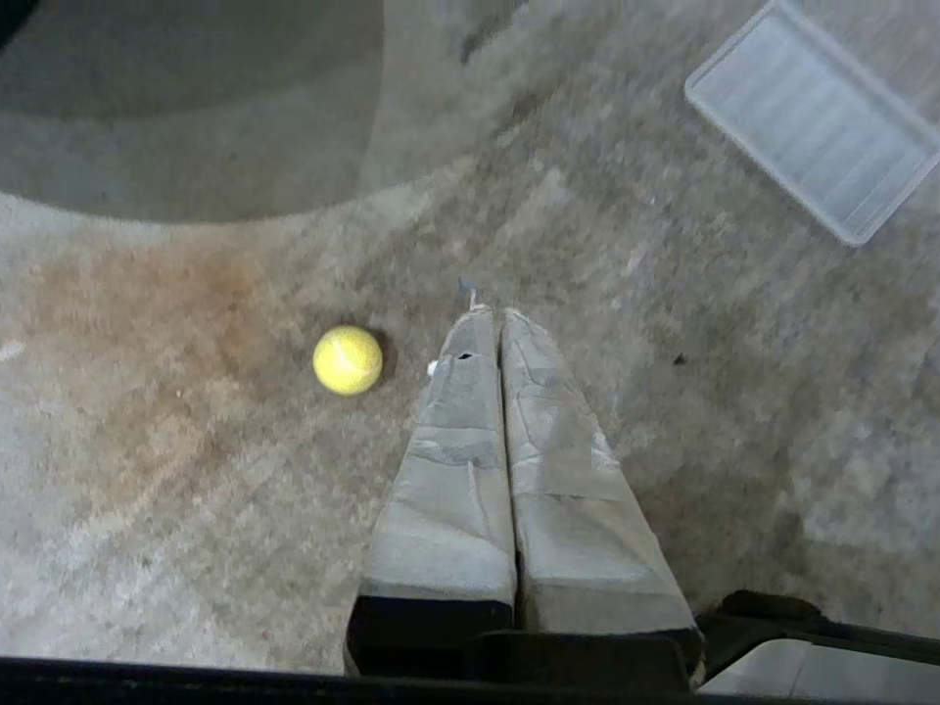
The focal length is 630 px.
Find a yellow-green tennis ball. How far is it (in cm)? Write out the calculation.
Location: (345, 353)
Edge pixels: (312, 360), (382, 360)
Size in pixels = 382 - 312 = 70 px
Actual size ≈ 6.6 cm
Distance = focal length × actual size / size in pixels = 630 × 6.6 / 70 = 59.4 cm
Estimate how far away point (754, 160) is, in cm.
72.1
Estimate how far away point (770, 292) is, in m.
0.69
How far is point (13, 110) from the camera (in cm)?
68.0
